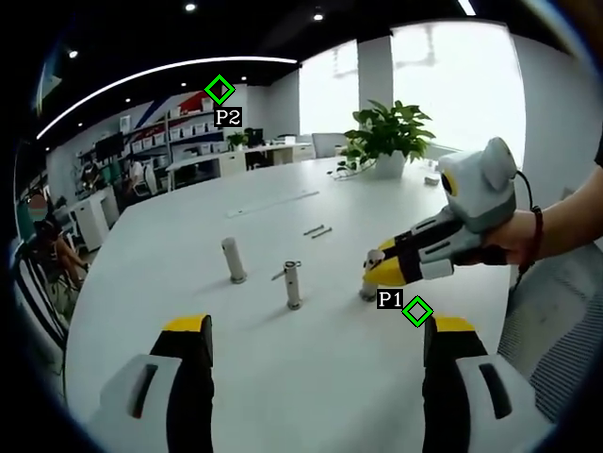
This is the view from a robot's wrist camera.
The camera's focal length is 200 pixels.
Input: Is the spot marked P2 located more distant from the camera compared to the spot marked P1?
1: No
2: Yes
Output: 2: Yes
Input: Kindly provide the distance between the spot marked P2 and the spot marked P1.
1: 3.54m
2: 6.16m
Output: 2: 6.16m
